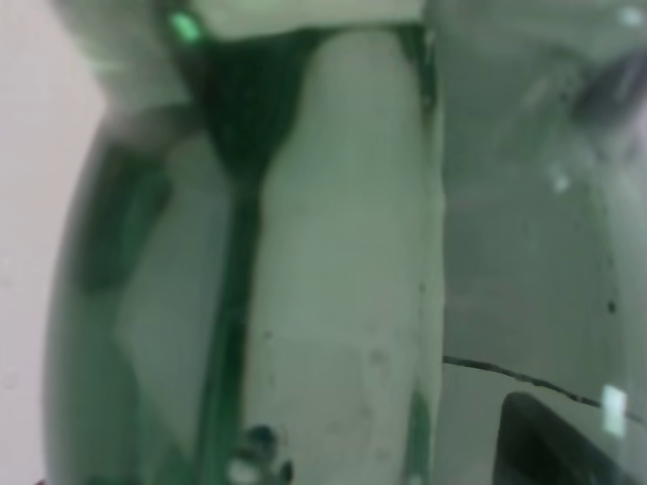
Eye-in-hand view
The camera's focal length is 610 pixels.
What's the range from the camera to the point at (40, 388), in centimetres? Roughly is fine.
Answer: The distance from the camera to the point at (40, 388) is 25 cm.
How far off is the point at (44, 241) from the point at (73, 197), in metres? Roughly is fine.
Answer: As the crow flies, the point at (73, 197) to the point at (44, 241) is 0.02 m.
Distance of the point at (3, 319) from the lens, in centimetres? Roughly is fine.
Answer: Seen from the camera, the point at (3, 319) lies at a depth of 23 cm.
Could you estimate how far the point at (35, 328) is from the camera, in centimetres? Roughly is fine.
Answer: The estimated depth of the point at (35, 328) from the camera is 24 cm.
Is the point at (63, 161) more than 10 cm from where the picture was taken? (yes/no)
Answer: Yes.
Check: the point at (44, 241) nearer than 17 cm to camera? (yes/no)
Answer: No.
